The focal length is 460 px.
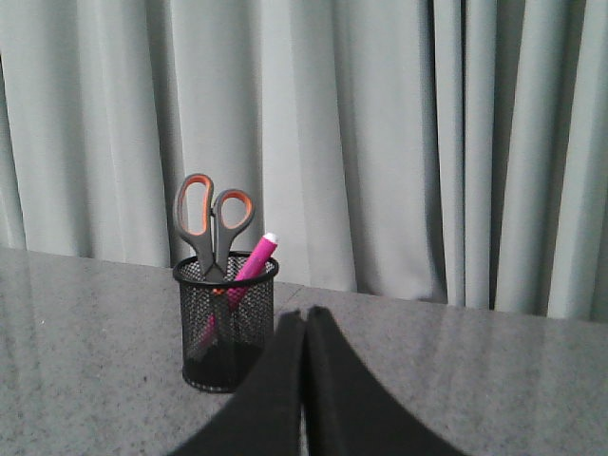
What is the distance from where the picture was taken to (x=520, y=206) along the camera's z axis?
0.559 m

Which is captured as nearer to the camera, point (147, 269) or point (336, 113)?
point (336, 113)

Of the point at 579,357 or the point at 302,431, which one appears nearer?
the point at 302,431

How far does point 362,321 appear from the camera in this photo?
52.5cm

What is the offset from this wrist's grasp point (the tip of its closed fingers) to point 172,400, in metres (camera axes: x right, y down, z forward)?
(-0.108, 0.113, 0.256)

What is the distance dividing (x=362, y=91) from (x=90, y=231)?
500 millimetres

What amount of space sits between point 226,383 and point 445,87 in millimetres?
394

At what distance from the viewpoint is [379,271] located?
0.643 m

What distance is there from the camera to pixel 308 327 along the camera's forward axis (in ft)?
0.331

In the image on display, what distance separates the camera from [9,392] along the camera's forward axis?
1.247ft

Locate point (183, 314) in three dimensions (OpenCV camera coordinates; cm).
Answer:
(-10.4, 8.1, 39.2)

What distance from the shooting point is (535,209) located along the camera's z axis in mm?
559

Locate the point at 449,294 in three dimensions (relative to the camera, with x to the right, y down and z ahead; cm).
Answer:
(18.1, 9.6, 59.4)

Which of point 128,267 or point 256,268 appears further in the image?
point 128,267

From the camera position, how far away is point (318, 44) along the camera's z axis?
0.568 meters

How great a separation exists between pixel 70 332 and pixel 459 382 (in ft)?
1.272

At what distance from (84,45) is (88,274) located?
34.5cm

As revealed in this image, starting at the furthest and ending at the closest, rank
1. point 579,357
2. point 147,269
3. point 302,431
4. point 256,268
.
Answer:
point 147,269
point 579,357
point 256,268
point 302,431

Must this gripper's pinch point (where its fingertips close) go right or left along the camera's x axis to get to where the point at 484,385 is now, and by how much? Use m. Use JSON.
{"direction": "right", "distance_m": 0.152}

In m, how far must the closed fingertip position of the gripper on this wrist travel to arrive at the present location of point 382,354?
0.357

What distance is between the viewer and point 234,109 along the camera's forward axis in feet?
2.089

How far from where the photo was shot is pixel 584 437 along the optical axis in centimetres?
33.5

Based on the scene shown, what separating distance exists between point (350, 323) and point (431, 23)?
35.7 centimetres

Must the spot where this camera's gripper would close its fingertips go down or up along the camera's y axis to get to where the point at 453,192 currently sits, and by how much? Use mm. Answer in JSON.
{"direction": "up", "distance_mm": 63}

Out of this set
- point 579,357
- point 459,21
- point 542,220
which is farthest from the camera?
point 542,220

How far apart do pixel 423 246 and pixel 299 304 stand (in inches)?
6.98

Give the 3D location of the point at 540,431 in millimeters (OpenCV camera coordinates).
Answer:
(170, 156, 342)
